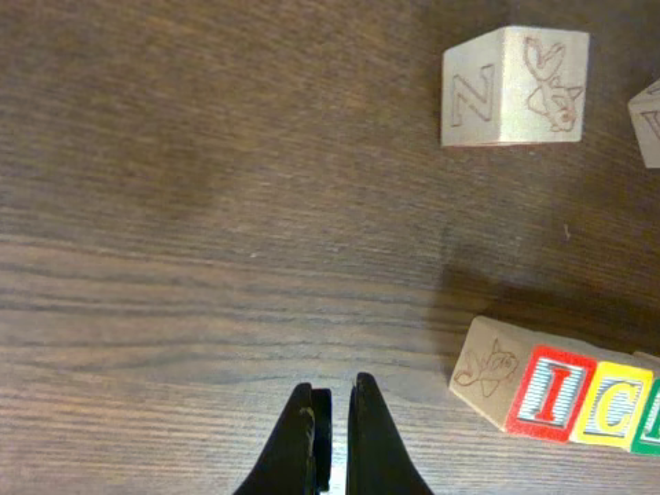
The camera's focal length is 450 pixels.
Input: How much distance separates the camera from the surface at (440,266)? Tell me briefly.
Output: Maybe 15.9 centimetres.
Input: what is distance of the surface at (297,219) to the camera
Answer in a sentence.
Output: I'd estimate 13.8 centimetres.
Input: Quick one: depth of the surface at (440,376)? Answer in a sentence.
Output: The depth is 16.7 centimetres.
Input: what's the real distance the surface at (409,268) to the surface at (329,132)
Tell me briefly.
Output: Looks like 5.3 centimetres.
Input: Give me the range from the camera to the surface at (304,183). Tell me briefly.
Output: Somewhere near 13.7 centimetres.
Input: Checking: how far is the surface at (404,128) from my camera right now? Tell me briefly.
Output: Around 14.5 centimetres.
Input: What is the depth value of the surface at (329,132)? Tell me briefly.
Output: 13.7 centimetres.
